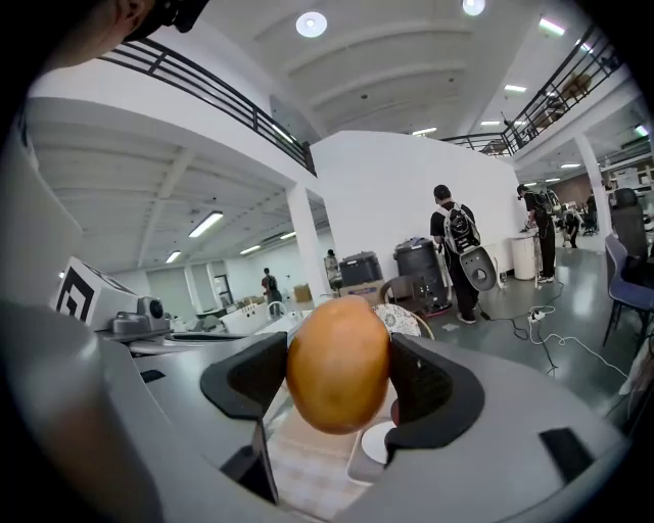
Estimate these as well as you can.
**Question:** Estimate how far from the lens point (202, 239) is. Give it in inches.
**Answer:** 135.3 in.

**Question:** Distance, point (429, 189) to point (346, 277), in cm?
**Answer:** Around 208.5 cm.

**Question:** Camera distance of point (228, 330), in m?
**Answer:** 2.900 m or so.

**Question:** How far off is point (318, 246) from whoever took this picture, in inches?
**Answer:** It's 88.6 in away.

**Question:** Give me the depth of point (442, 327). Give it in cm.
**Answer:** It's 148.7 cm away.

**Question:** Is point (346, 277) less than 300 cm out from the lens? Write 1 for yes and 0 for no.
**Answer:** 1

